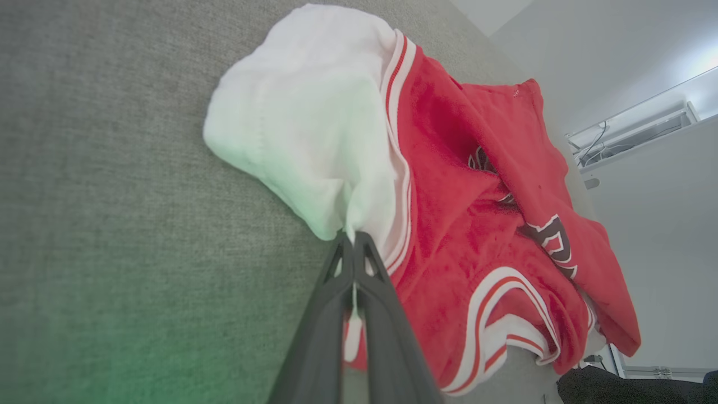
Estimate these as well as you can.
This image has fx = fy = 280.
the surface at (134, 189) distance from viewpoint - 9 cm.
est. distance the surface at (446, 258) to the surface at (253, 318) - 11 cm.
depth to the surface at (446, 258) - 16 cm.
